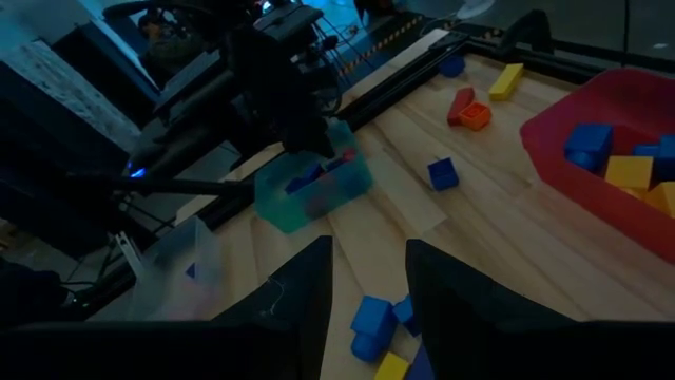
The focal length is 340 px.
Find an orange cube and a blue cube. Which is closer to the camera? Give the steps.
Orange cube: pixel (475, 115), depth ≈ 49.0 cm
Blue cube: pixel (444, 177), depth ≈ 43.8 cm
Comparison: 43.8 < 49.0
Answer: blue cube
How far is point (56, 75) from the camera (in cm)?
363.8
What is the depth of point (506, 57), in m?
0.560
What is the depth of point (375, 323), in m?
0.332
